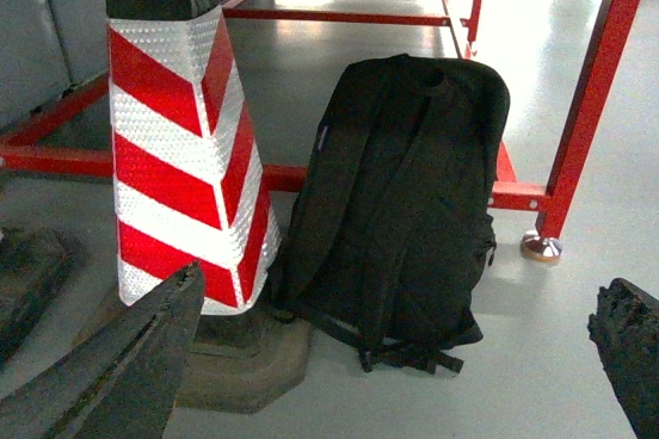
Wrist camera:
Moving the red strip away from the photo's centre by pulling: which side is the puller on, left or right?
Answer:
left
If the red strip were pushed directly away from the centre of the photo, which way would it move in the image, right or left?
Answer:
left
